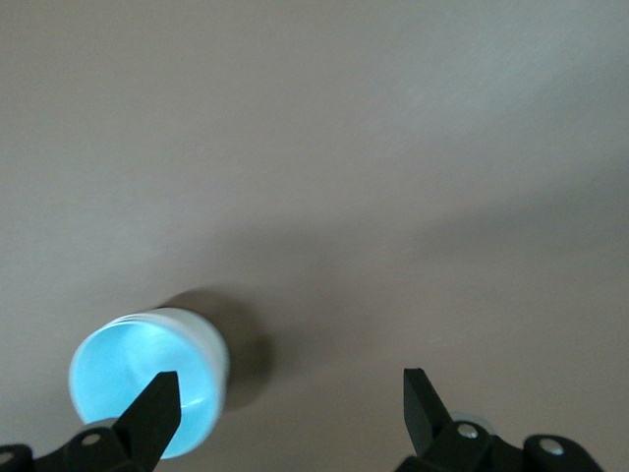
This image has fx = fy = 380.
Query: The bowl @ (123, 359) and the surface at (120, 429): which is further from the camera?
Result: The bowl @ (123, 359).
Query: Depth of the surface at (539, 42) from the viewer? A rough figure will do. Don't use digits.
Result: Twenty-six centimetres.
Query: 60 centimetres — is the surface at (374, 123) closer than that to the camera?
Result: Yep.
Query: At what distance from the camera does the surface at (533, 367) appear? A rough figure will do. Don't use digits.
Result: Thirty centimetres.
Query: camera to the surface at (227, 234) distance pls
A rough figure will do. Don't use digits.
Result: Thirty-one centimetres.
